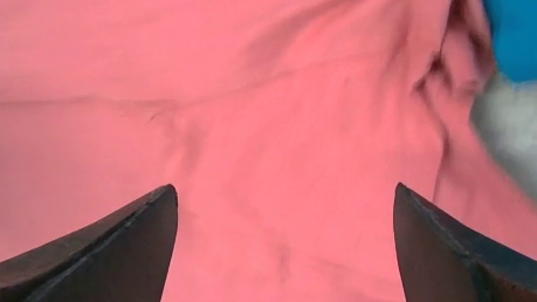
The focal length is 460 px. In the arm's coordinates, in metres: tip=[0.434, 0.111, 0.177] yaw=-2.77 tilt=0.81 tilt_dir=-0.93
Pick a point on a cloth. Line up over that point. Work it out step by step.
Cloth: pixel (283, 84)
Going straight down, the gripper lands at: (362, 142)
Gap right in the image: about -0.054 m
Gap up in the image: about 0.038 m
Image right, in the arm's axes = (cos(yaw), sin(yaw)) = (cos(-2.77), sin(-2.77)) = (-0.932, -0.363)
Image up, in the arm's axes = (-sin(yaw), cos(yaw)) = (0.363, -0.932)
Move = gap right * image right + gap up * image up = -0.054 * (-0.932, -0.363) + 0.038 * (0.363, -0.932) = (0.064, -0.016) m
New position = tip + move = (0.434, 0.111) + (0.064, -0.016) = (0.498, 0.095) m
Distance to move = sqrt(0.064^2 + (-0.016)^2) = 0.066 m
Already lined up (within 0.02 m)? 0.066 >= 0.02, so no
